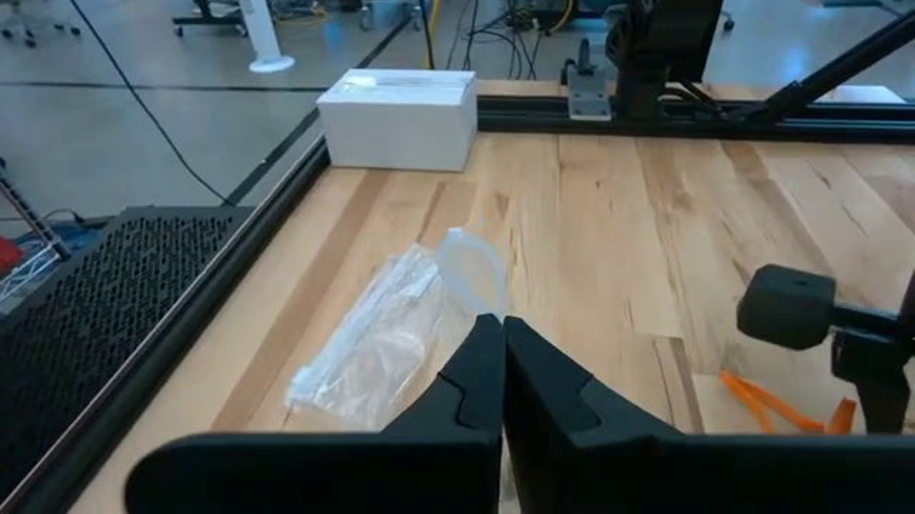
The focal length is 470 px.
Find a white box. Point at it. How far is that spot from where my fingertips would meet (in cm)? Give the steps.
Where the fingertips would meet: at (504, 342), depth ≈ 11.0 cm
White box: at (398, 113), depth ≈ 48.8 cm
Ahead = object depth - fingertip depth = 48.8 - 11.0 = 37.8 cm
Right of the fingertips ≈ -7.7 cm
Down from the fingertips ≈ -17.5 cm
Straight-line distance = √(ahead² + right² + down²) = √(37.8² + (-7.7)² + (-17.5)²) = 42.4 cm
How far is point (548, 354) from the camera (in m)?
0.08
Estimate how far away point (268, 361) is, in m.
0.34
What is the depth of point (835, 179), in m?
0.48
